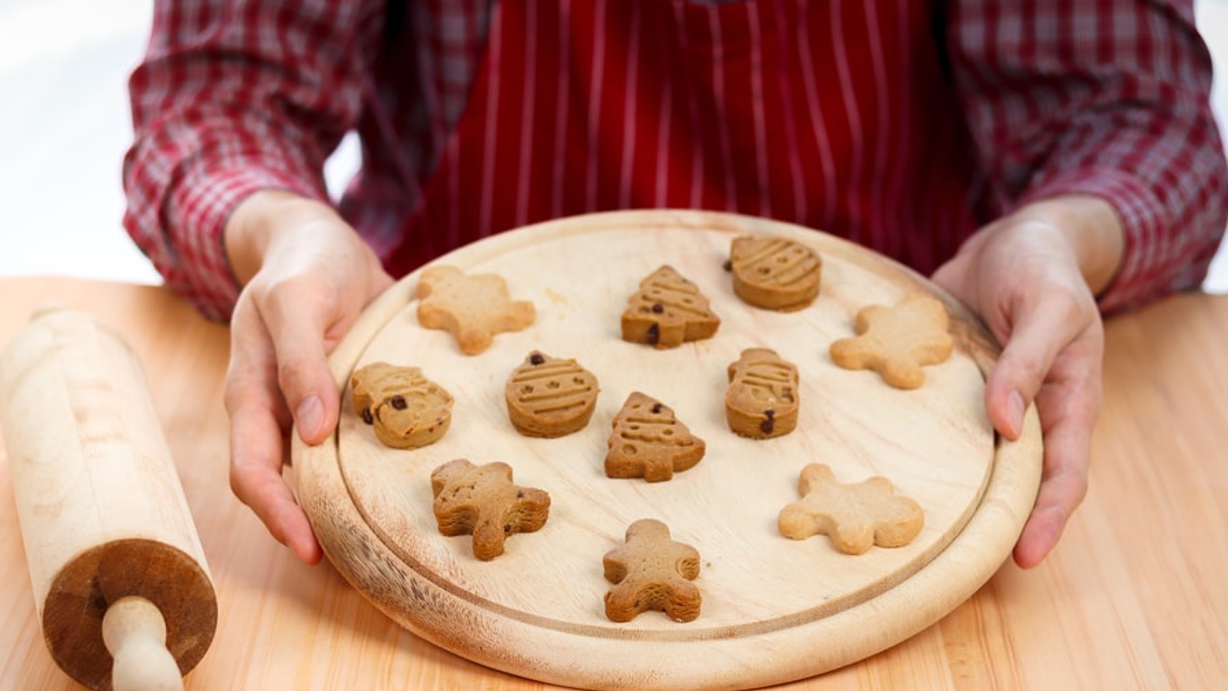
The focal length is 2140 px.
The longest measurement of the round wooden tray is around 30 cm.
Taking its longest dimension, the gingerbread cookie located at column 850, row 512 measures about 5 cm.
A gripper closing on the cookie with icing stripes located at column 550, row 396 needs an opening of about 4 cm.
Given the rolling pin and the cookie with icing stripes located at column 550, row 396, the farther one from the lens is the cookie with icing stripes.
